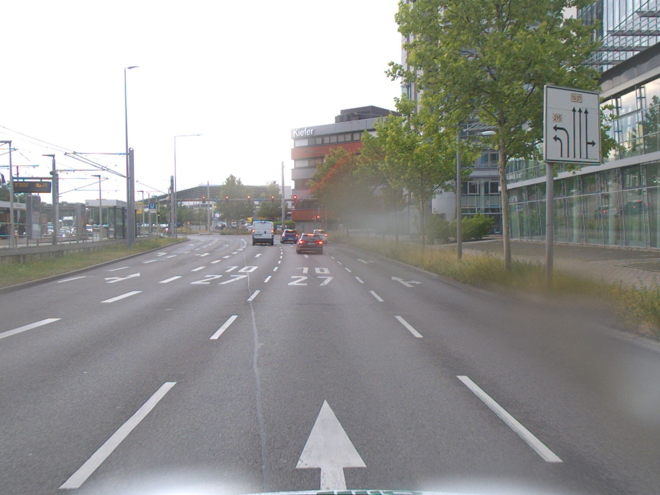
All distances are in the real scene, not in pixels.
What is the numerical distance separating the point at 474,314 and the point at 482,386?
707 cm

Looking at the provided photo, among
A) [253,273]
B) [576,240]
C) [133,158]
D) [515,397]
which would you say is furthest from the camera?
[133,158]

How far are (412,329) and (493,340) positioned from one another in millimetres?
1550

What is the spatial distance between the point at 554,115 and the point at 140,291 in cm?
1177

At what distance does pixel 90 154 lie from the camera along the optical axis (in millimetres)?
49781

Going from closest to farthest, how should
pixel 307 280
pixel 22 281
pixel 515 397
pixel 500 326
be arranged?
pixel 515 397, pixel 500 326, pixel 22 281, pixel 307 280

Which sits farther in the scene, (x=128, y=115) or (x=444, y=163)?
(x=128, y=115)

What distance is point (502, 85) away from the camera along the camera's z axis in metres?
17.6

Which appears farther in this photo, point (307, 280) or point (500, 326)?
point (307, 280)

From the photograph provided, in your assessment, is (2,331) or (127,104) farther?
(127,104)

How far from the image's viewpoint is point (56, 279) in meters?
22.0

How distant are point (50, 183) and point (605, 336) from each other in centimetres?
2814

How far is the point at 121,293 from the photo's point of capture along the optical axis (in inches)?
707

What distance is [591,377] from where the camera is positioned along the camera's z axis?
757 centimetres

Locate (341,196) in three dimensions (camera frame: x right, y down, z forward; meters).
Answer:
(1.28, -5.35, 74.20)

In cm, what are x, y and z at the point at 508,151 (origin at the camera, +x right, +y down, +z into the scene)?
(524, -269, 1948)

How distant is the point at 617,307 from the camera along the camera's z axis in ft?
39.6

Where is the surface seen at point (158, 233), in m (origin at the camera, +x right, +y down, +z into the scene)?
(-18.46, -1.46, 71.63)

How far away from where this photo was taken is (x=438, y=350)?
934 cm

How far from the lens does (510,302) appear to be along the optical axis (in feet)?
53.7

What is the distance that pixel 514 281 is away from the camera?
60.6 ft

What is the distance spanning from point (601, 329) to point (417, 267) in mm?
19150

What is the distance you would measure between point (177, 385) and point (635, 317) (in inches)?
301
